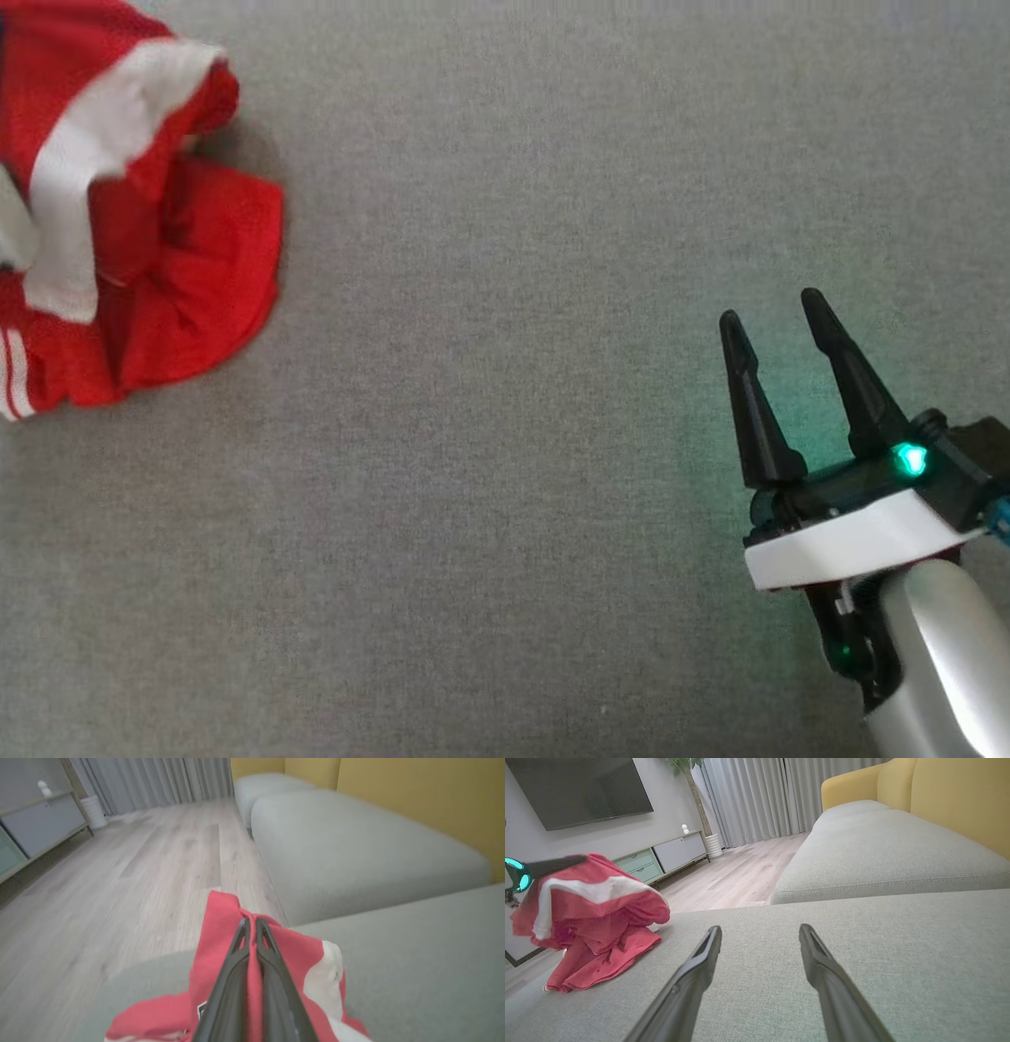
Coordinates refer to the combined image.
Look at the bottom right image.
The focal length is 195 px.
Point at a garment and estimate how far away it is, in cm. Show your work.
Position in the image: (592, 916)
Opposite edges: (544, 872), (625, 970)
Apparent size = √((625 - 544)² + (970 - 872)²) = 127 px
Physical size ≈ 18.4 cm
Depth = focal length × physical size / apparent size = 195 × 18.4 / 127 = 28.3 cm
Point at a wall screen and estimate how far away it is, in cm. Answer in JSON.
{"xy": [580, 789], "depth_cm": 175.8}
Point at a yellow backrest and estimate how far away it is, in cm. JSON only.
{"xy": [959, 794], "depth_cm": 61.4}
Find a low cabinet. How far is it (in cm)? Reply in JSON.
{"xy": [671, 857], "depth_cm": 237.4}
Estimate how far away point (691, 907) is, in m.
1.558
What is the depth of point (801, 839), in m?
2.854
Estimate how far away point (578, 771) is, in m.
1.742
